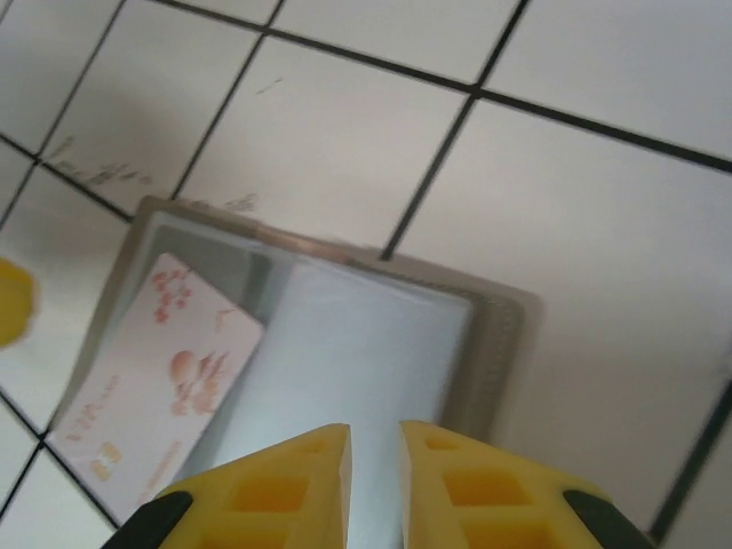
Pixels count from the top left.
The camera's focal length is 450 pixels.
depth from camera for point [435, 466]
A rough figure will do. Don't use digits.
Answer: Seven centimetres
What depth does the camera see the credit card near [150, 366] at? A rough figure will do. Don't use digits.
Answer: Sixteen centimetres
Of the two, point [413, 38] and point [601, 294], which one is farther back?
Answer: Point [413, 38]
